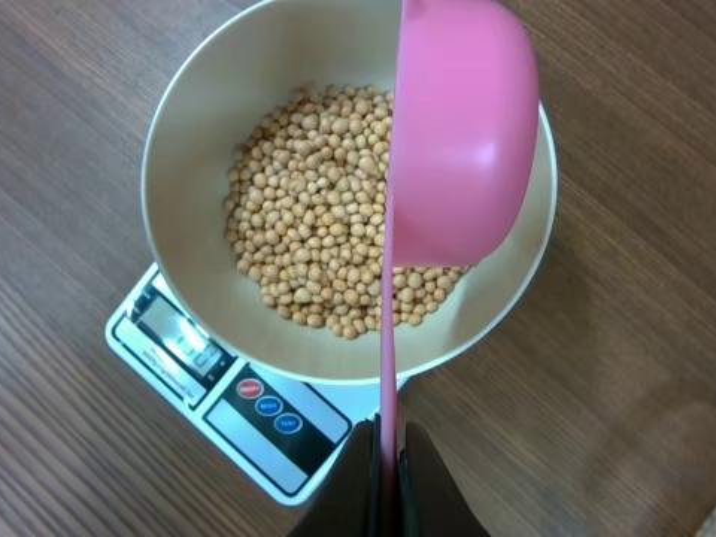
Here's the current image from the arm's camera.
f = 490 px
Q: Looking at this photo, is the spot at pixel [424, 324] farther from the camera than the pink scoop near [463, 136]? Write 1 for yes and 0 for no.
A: 1
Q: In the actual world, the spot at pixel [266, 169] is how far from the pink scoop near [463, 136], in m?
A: About 0.157 metres.
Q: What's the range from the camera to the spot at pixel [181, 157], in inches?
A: About 8.6 inches.
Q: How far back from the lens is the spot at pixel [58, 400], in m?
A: About 0.299 metres.
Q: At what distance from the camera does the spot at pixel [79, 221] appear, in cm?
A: About 31.2 centimetres.
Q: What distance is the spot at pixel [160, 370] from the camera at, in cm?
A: About 28.0 centimetres.
